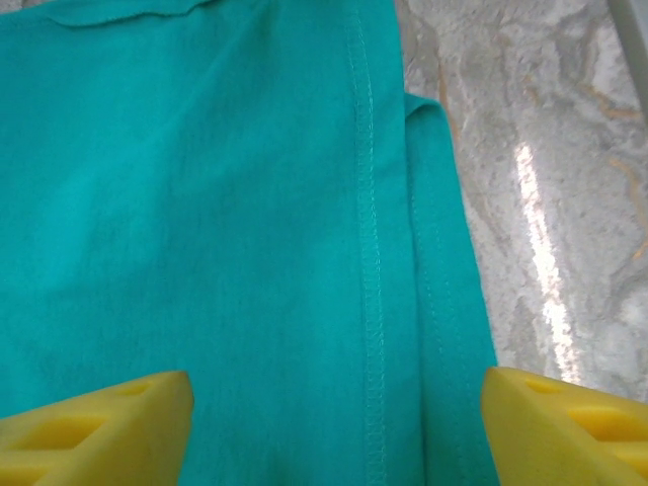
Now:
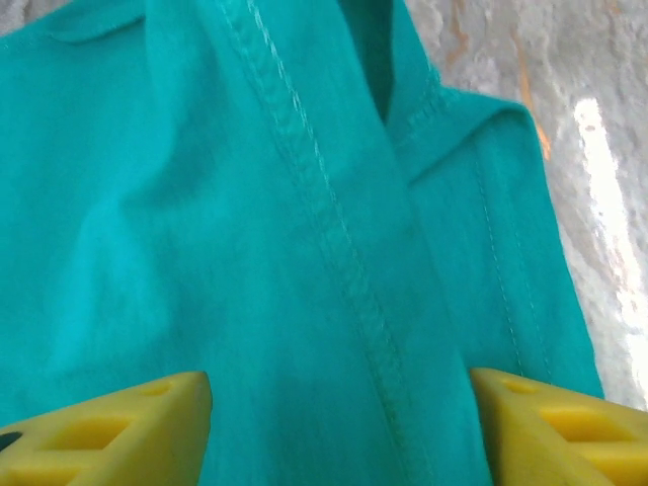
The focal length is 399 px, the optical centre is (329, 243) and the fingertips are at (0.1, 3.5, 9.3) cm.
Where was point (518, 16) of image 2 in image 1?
[440, 40]
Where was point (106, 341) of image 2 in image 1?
[99, 267]
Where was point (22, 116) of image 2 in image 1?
[16, 85]
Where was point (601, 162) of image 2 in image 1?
[492, 147]
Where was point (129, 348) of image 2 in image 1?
[115, 274]
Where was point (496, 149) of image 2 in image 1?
[419, 134]
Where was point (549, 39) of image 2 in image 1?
[460, 59]
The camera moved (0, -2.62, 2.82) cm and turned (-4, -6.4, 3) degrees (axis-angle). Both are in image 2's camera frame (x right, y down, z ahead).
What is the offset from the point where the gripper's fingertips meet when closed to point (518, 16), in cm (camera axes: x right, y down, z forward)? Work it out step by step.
Same point in image 1: (440, 40)
Lens distortion: small
Corrected for the turn = (440, 40) rotated by (4, 6.4, -3) degrees = (483, -12)
Shift in x = 483 − 518 = -35 px
Pixels from centre = 483 − 329 = 154 px
Depth = (focal length × move right − pixels from centre × move ahead) / shift = (399 × 0 − 154 × 2.82) / (-35) = (0 − 434.28) / (-35) = -434.28 / (-35) = 12.4 cm
Right of the camera ≈ 6.0 cm
Down from the camera ≈ -7.2 cm
Offset = (right, down, depth) − fingertips = (6.0, -7.2, 12.4) − (0.1, 3.5, 9.3) = (5.9, -10.7, 3.1) cm
Between the fingers? no
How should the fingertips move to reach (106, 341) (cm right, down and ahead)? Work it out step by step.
Same point in image 1: (99, 267)
Lens distortion: small
Corrected for the turn = (99, 267) rotated by (4, 6.4, -3) degrees = (156, 249)
Shift in y = 249 − 341 = -92 px
Pixels from centre = 249 − 243 = 6 px
Depth = (focal length × move down − pixels from centre × move ahead) / shift = (399 × (-2.62) − 6 × 2.82) / (-92) = (-1045.38 − 16.92) / (-92) = -1062.3 / (-92) = 11.5 cm
Right of the camera = (x − centre x) × depth / focal length = (106 − 329) × 11.5 / 399 = -6.4 cm
Down from the camera = (y − centre y) × depth / focal length = (341 − 243) × 11.5 / 399 = 2.8 cm
Offset = (right, down, depth) − fingertips = (-6.4, 2.8, 11.5) − (0.1, 3.5, 9.3) = (-6.5, -0.7, 2.2) cm
Between the fingers? no
